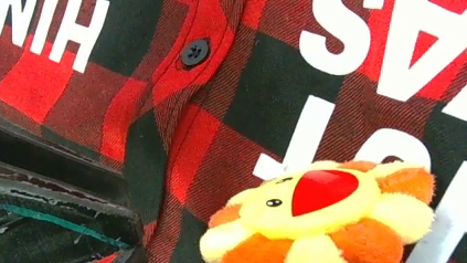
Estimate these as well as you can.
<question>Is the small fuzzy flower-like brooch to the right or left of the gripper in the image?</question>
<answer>Right.</answer>
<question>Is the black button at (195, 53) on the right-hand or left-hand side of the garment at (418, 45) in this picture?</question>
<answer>Left.</answer>
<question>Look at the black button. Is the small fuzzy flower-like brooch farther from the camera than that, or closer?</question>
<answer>Closer.</answer>
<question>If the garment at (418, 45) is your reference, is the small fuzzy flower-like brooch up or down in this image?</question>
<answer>Down.</answer>
